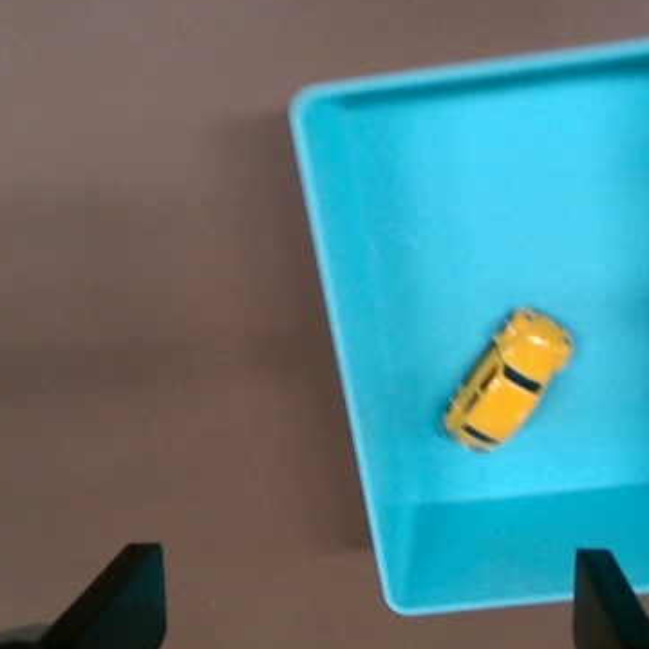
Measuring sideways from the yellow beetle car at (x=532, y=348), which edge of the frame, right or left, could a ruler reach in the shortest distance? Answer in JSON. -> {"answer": "right"}
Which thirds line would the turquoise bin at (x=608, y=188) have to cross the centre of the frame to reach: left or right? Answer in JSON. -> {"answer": "left"}
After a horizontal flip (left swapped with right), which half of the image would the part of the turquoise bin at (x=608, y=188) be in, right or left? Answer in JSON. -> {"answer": "left"}
